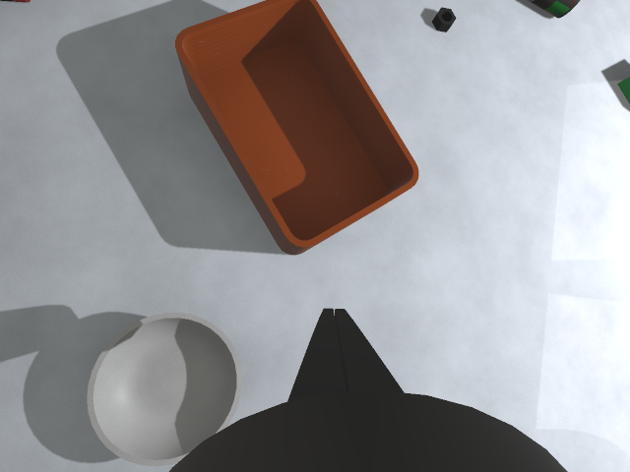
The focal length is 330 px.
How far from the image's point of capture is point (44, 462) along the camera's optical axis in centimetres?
18.6

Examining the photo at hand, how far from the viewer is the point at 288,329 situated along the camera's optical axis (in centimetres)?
22.4

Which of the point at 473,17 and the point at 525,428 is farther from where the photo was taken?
the point at 473,17

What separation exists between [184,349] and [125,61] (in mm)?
202

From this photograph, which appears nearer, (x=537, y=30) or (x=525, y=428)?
(x=525, y=428)

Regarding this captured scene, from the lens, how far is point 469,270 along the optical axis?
258 millimetres

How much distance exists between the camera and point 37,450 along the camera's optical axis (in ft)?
0.610

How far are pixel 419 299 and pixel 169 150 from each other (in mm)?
208

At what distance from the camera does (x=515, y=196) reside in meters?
0.278

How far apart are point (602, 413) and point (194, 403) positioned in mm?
311

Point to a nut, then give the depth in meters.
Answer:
(444, 20), 0.292 meters

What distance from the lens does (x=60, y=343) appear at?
196mm

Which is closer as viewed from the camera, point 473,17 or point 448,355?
point 448,355

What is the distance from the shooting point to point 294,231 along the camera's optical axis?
232 millimetres

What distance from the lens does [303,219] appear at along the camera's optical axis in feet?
0.771

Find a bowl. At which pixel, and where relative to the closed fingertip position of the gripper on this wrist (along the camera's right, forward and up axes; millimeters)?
(163, 388), offset (-100, 47, -52)

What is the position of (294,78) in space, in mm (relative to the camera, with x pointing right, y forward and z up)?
(-15, 251, 121)

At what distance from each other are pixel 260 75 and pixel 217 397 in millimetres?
224

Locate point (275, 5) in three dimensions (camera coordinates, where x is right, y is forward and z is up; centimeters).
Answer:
(-2.6, 21.2, 14.9)

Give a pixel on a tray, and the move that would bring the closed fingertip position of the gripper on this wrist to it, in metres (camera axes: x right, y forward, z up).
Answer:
(294, 119), offset (-0.024, 0.093, 0.128)
